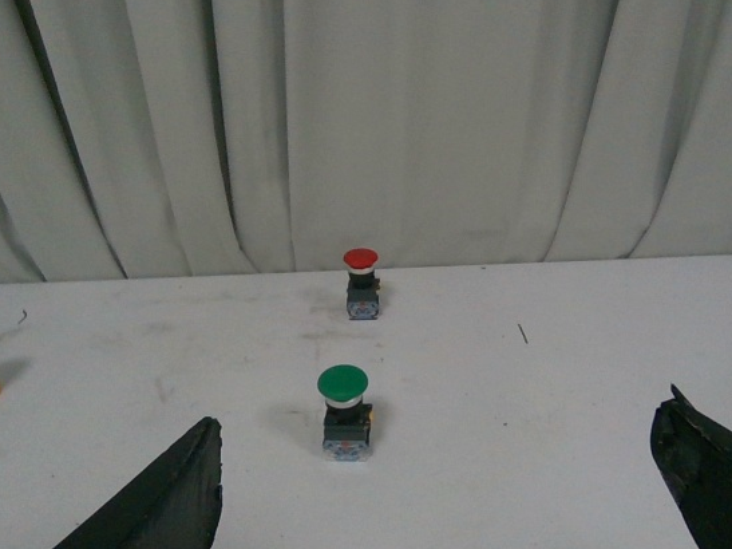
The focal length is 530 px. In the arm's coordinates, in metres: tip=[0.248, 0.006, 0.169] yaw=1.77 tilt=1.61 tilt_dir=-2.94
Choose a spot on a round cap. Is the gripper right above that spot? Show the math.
Round cap: at (341, 383)
Where the gripper would land: below the image
Error right in the image ≈ -0.039 m
Error up in the image ≈ 0.248 m
Image right, in the arm's axes = (cos(yaw), sin(yaw)) = (cos(1.77), sin(1.77)) = (-0.198, 0.980)
Image up, in the arm's axes = (-sin(yaw), cos(yaw)) = (-0.980, -0.198)
Move = error right × image right + error up × image up = -0.039 × (-0.198, 0.980) + 0.248 × (-0.980, -0.198) = (-0.235, -0.087) m
Goal = tip + move = (0.248, 0.006) + (-0.235, -0.087) = (0.013, -0.081) m
Length of the move = √((-0.235)² + (-0.087)²) = 0.251 m
Lined up (within 0.02 m)? 0.251 ≥ 0.02, so no
